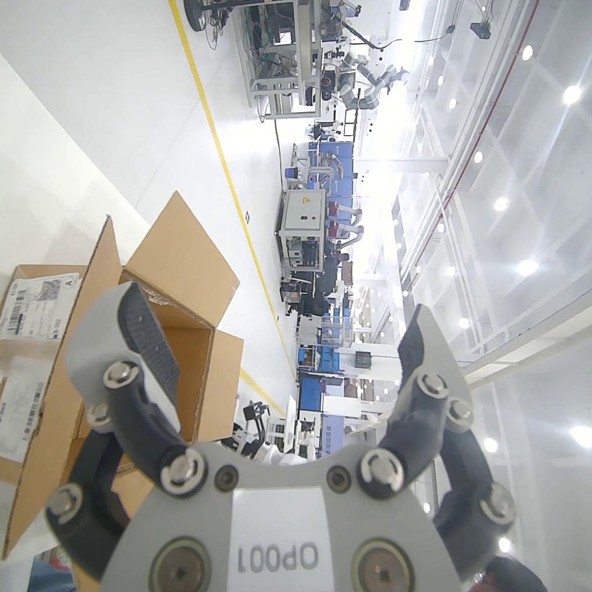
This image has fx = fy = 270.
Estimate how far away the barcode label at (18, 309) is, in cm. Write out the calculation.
True span ≈ 5.8 cm
Endpoints: (11, 333), (25, 288)
Span in the image = √((25 - 11)² + (333 - 288)²) = 47 px
Depth = focal length × true span / span in the image = 270 × 5.8 / 47 = 33.3 cm
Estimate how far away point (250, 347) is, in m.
3.64
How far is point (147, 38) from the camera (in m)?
1.40
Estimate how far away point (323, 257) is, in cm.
534.4
